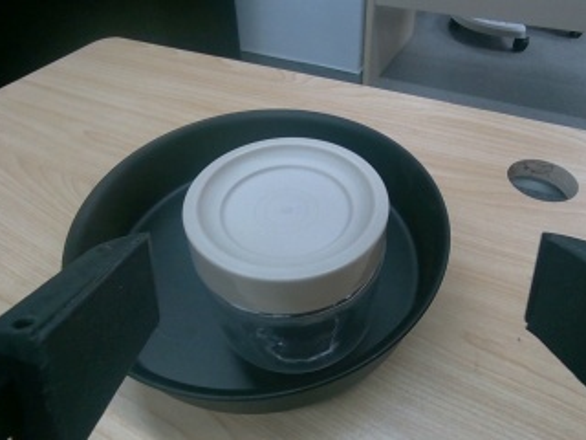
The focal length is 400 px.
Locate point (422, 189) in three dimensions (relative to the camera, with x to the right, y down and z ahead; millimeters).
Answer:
(75, -18, 229)

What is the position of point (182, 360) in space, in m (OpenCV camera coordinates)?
(-0.057, 0.072, 0.207)

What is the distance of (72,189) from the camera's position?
12.70 inches

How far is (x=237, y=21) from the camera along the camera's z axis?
158.8 cm

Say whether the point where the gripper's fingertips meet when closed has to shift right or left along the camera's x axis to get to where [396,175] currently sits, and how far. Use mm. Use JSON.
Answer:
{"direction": "right", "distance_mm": 53}

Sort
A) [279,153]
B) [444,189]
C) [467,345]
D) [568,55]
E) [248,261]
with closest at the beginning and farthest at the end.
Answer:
[248,261]
[279,153]
[467,345]
[444,189]
[568,55]

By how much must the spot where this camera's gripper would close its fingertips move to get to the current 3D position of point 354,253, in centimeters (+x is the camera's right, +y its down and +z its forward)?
(0.8, 0.5, 2.0)

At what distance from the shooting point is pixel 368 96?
0.395m

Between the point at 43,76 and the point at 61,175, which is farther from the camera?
the point at 43,76

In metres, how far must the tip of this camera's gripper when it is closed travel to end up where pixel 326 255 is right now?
0.024

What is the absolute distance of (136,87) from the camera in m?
0.434

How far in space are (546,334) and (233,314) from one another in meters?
0.101

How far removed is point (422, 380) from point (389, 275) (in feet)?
0.195

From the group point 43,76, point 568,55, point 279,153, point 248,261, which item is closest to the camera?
point 248,261

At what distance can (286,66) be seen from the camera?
65.59 inches

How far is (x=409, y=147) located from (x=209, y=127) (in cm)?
16.5

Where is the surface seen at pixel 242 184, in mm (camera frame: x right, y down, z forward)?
(-21, -15, 168)

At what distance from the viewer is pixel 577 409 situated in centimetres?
18.4

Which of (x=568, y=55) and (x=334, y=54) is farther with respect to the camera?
(x=568, y=55)

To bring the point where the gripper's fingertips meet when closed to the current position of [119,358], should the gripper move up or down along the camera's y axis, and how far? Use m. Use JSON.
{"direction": "down", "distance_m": 0.020}

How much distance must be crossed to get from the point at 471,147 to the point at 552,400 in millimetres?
206

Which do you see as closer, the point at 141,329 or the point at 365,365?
the point at 141,329

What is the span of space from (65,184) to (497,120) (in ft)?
1.235

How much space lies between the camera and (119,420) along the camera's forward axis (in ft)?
0.646

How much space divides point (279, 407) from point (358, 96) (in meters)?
0.314

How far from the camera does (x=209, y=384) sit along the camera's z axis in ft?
0.646

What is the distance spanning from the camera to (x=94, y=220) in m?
0.229
